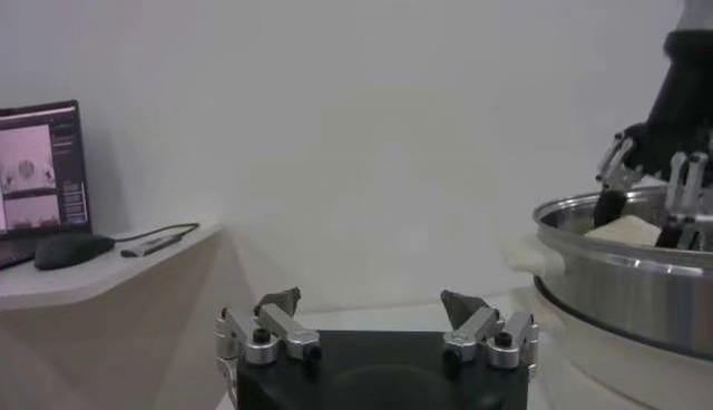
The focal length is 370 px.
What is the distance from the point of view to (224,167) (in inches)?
28.29

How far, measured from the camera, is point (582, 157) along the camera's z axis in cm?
65.1

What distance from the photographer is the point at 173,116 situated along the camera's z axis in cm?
71.5

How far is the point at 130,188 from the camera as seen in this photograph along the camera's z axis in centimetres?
74.5

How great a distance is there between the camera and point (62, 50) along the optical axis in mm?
721

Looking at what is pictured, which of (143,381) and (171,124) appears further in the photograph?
(143,381)

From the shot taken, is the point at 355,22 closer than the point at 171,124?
Yes

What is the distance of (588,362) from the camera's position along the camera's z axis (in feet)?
1.051

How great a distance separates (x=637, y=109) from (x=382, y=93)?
0.446 meters

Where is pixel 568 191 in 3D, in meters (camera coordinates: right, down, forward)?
(0.382, -0.028, 0.662)

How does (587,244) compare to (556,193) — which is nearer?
(587,244)

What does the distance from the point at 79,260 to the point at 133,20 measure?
0.474m

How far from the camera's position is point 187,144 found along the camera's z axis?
2.361 feet

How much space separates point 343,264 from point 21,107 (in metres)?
0.693

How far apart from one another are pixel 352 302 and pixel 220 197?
33.6cm

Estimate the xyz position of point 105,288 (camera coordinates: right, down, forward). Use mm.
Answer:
(-298, 96, 427)

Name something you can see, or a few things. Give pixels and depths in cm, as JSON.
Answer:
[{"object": "side desk", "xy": [100, 273], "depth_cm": 44.9}, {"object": "computer mouse", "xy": [69, 250], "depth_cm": 50.5}]

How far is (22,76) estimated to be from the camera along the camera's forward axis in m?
0.736
